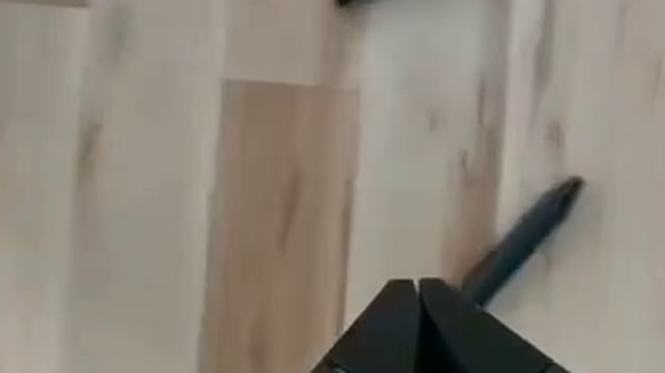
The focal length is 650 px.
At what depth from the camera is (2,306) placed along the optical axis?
20.7 centimetres

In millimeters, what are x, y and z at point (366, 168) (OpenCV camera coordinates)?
(11, -5, 199)

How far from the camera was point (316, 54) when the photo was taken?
202 millimetres

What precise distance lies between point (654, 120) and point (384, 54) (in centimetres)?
8.5

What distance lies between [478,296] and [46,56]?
15.3 centimetres

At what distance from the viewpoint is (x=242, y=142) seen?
203 millimetres

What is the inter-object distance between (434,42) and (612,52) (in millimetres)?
55

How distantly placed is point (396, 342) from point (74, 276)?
0.155m

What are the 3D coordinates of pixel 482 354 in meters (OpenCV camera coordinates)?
(0.018, 0.020, 0.075)

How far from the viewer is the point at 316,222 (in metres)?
0.200

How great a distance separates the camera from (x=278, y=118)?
20.2 centimetres

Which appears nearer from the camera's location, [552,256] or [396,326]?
[396,326]

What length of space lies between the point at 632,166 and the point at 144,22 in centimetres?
15.7

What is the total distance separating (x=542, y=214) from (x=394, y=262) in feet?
0.153

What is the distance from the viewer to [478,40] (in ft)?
0.649

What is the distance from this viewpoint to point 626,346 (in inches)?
7.47

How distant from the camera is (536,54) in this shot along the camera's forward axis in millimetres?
196

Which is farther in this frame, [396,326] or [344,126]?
[344,126]

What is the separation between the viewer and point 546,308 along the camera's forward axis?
7.57 inches

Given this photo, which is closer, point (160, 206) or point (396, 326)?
point (396, 326)

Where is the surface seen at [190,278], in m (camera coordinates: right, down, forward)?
(-0.043, 0.028, 0.202)
